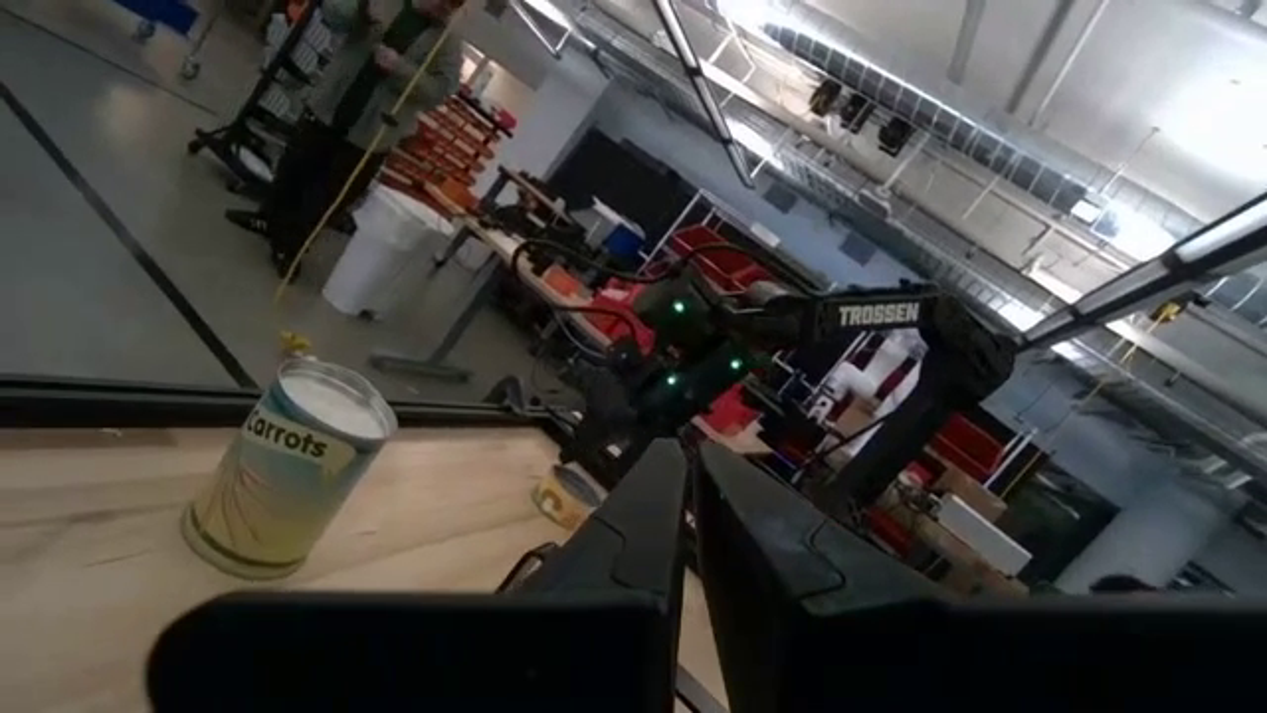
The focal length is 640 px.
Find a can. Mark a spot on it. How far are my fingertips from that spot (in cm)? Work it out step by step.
Where the fingertips would meet: at (697, 474), depth: about 11.0 cm
Can: at (292, 472), depth: about 32.2 cm
Forward = object depth - fingertip depth = 32.2 - 11.0 = 21.2 cm
Right of the fingertips: about -18.5 cm
Down from the fingertips: about 3.6 cm
Distance = sqrt(forward^2 + right^2 + down^2) = sqrt(21.2^2 + (-18.5)^2 + 3.6^2) = 28.4 cm
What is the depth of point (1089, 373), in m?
4.102
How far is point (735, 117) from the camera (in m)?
4.905
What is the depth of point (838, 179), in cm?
468.5
